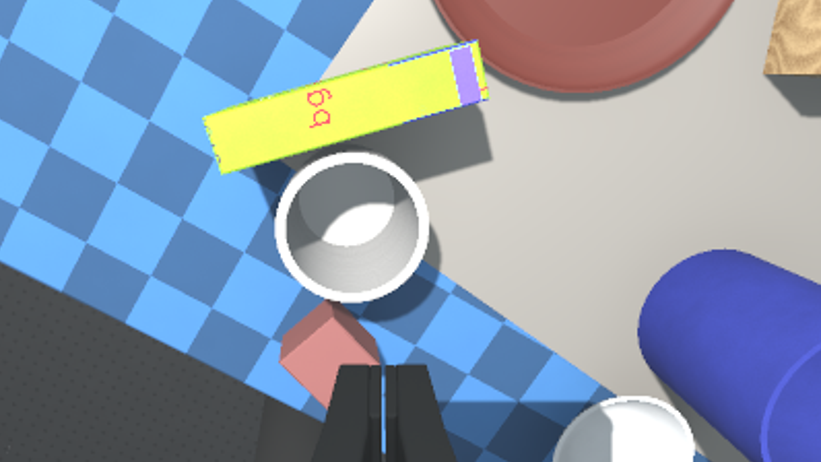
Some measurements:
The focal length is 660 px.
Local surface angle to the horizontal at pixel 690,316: 90°
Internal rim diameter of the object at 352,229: 59 millimetres
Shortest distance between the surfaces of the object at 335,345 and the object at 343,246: 23 millimetres
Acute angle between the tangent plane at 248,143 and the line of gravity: 90°
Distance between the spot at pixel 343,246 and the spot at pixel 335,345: 55 millimetres
